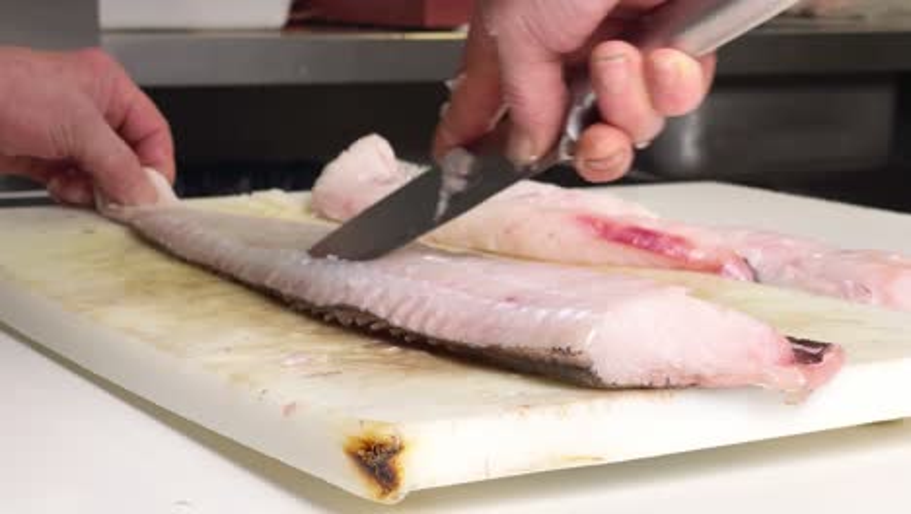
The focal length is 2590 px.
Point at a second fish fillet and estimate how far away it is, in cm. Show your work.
Location: (503, 310)
Endpoints: (106, 211), (830, 374)
Span in pixels = √((830 − 106)² + (374 − 211)²) = 742 px
Actual span ≈ 42.0 cm
Depth = focal length × actual span ÷ span in pixels = 2590 × 42.0 ÷ 742 = 146.6 cm
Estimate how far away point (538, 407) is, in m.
1.365
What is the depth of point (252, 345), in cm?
152.2
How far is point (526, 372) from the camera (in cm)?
144.5
